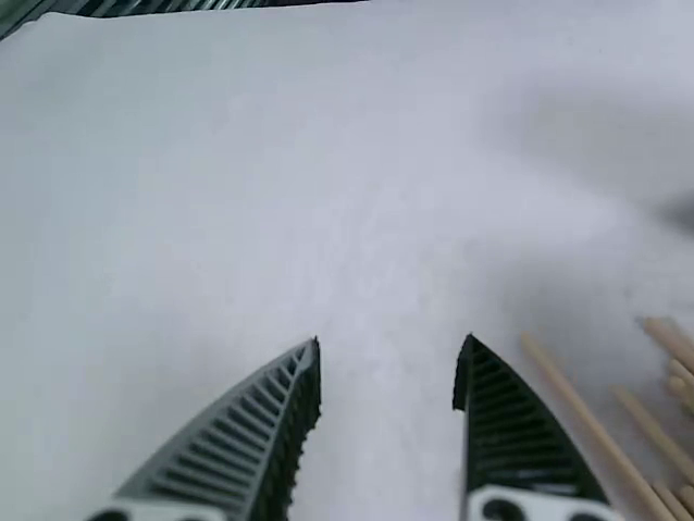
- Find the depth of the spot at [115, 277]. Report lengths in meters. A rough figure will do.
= 0.27
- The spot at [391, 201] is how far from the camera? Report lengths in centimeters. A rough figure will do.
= 27
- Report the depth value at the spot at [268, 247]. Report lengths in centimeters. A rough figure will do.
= 27
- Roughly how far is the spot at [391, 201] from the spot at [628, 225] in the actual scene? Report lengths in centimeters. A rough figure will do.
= 12
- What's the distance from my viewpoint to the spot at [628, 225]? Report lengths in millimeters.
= 235
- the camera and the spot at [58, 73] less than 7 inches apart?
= no
